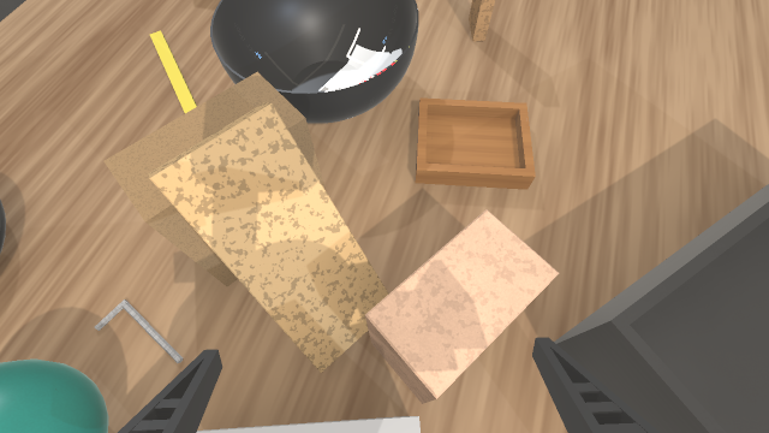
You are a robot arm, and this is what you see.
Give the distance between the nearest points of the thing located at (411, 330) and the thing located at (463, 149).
About 52 millimeters
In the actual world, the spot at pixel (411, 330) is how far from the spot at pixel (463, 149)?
About 147 millimeters
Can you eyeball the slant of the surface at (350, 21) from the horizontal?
About 50°
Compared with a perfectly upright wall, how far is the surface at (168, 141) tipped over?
About 90°
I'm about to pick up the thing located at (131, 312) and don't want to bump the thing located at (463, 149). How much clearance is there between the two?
About 163 millimeters
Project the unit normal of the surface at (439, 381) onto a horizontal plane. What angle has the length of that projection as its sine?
About 1°
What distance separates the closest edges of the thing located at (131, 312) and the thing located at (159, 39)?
About 111 millimeters
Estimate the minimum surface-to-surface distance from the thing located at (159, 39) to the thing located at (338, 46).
About 40 millimeters
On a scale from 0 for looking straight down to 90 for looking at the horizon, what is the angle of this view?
About 27°
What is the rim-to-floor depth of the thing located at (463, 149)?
About 10 millimeters
